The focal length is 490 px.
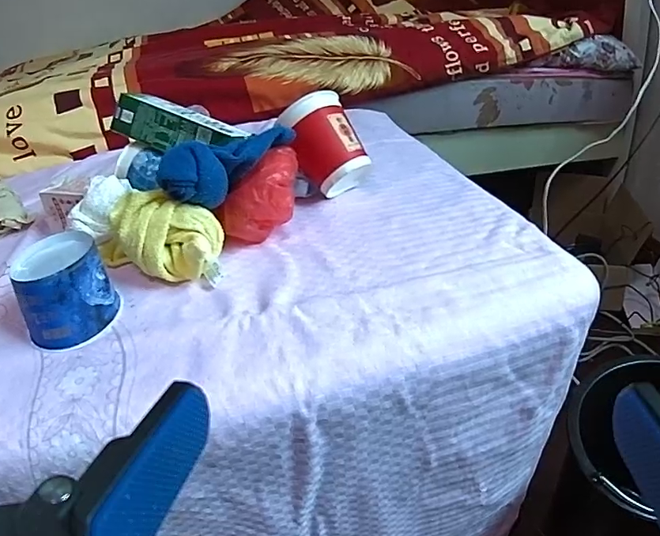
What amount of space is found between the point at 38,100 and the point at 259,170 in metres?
0.552

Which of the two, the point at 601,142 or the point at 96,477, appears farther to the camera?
the point at 601,142

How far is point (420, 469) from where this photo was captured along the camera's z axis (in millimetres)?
322

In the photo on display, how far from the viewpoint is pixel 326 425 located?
0.274m

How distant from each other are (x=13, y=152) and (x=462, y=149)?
815 mm

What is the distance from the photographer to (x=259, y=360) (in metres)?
0.275

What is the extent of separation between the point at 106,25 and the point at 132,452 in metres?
2.212

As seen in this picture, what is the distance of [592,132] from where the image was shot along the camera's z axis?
0.970m

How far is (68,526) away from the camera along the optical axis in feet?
0.231

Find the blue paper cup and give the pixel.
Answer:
[63,291]

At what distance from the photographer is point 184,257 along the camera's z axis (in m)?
0.341

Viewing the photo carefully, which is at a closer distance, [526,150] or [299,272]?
[299,272]

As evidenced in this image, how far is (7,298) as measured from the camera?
35.2 cm

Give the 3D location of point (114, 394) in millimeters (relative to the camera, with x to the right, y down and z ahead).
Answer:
(-128, 73, 257)

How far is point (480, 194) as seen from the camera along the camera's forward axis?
433mm

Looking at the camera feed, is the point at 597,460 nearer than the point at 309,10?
Yes

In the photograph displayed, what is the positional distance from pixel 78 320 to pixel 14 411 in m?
0.077

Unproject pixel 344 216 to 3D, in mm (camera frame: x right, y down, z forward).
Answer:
(12, -45, 419)
